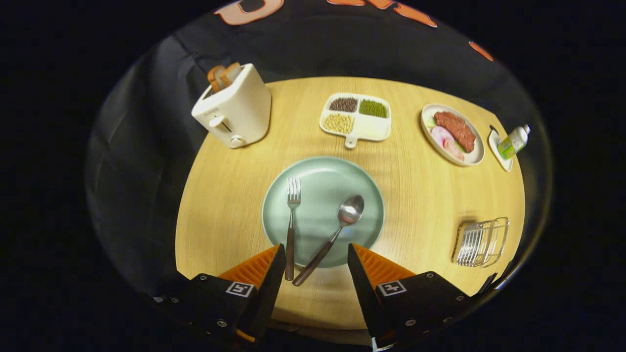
the white toaster at pixel (234, 110)/the spot at (328, 77) closer to camera	white toaster at pixel (234, 110)
the spoon at pixel (333, 234) depth estimate (mm)	269
distance camera to the fork at pixel (292, 214) (mm)	283
Euclidean the spot at (268, 204)–the fork at pixel (292, 214) (mm)	51
